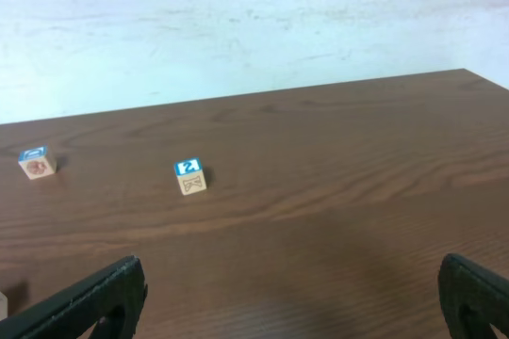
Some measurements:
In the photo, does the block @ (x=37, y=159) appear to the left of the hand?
yes
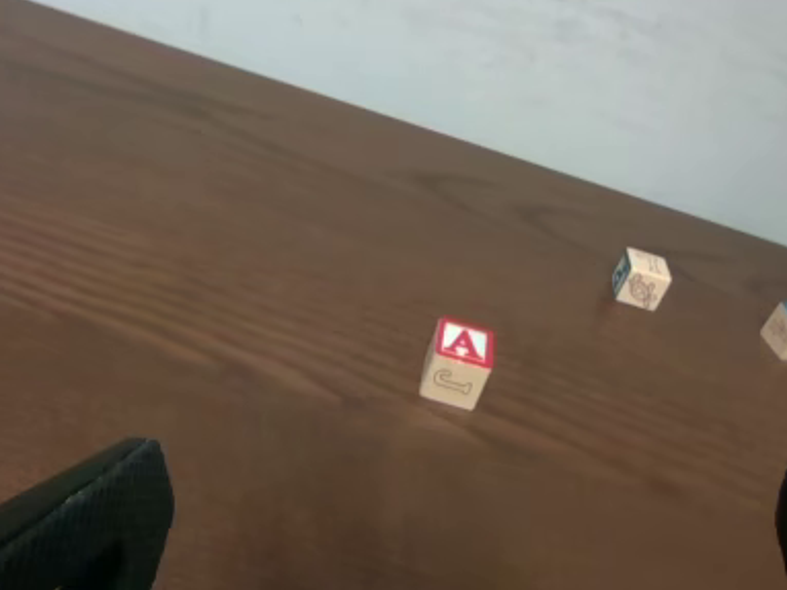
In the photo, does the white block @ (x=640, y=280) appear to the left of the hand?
no
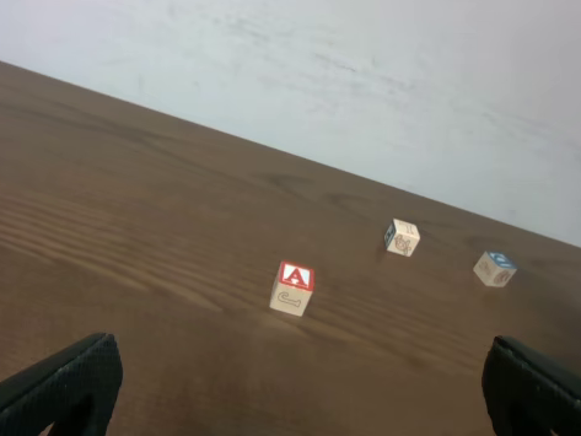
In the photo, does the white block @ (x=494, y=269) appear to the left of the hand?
no
